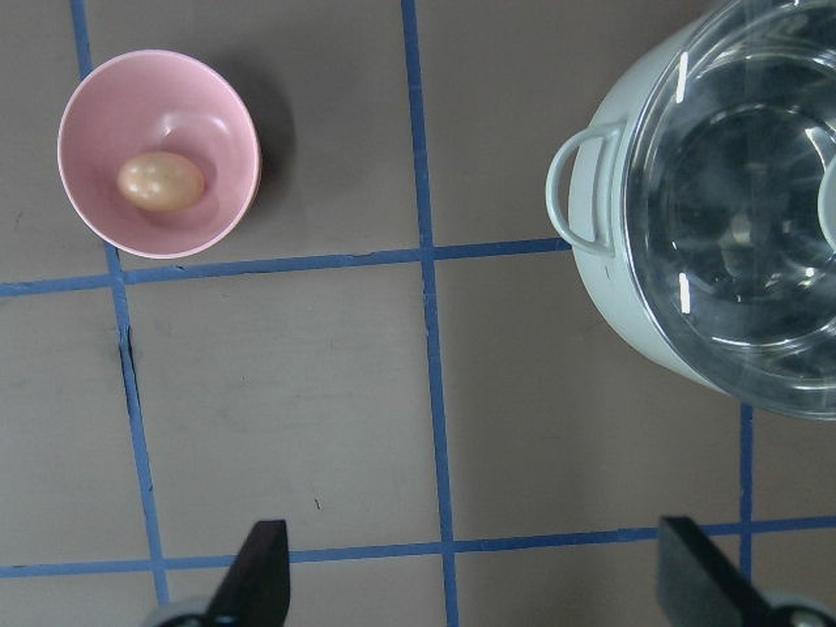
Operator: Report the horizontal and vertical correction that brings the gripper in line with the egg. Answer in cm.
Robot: Left: 19.5 cm, then up: 12.2 cm
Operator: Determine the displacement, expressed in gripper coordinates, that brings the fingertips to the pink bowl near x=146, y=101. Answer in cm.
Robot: Left: 20.6 cm, then up: 18.0 cm, then forward: 28.5 cm
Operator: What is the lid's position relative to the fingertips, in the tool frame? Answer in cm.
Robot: Right: 19.8 cm, then up: 11.6 cm, then forward: 26.5 cm
